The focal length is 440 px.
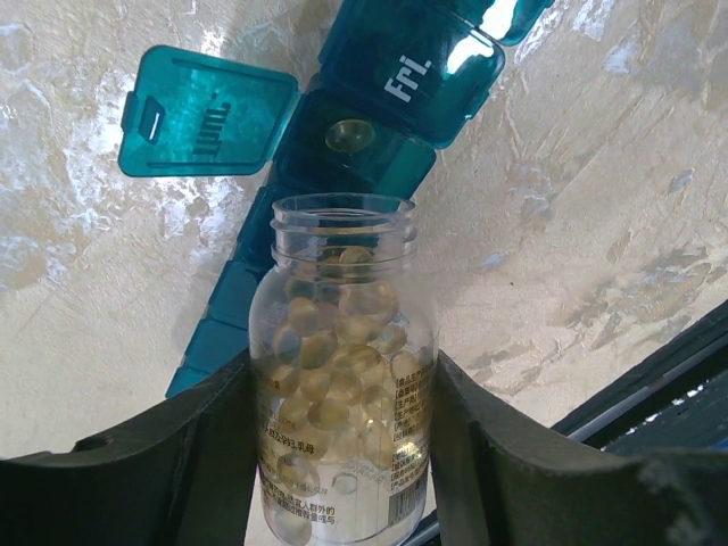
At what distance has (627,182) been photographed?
15.4 centimetres

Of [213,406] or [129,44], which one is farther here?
[129,44]

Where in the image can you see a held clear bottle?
(342,262)

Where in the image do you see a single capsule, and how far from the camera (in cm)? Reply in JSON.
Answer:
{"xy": [349, 135], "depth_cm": 11.7}

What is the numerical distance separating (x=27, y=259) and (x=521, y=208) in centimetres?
18.0

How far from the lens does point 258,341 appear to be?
0.364 feet

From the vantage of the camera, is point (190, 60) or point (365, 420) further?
point (365, 420)

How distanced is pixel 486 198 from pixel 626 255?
2.63 inches

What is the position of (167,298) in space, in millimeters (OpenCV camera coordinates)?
(-81, 9, 175)

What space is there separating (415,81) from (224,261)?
97mm

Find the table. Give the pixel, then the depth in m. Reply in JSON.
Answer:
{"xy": [592, 228], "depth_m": 0.165}

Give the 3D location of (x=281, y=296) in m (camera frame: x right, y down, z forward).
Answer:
(-0.022, 0.005, 0.108)

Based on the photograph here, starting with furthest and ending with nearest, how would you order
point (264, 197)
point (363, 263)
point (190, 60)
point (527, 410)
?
point (527, 410), point (264, 197), point (363, 263), point (190, 60)

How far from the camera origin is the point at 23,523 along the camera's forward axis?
43 mm

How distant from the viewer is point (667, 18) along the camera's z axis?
12.2 cm

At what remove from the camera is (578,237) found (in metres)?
0.167

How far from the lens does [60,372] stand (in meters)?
0.199

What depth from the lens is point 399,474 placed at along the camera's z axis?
11.3 cm

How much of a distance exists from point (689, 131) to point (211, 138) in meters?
0.147

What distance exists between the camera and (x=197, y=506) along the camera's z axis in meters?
0.076
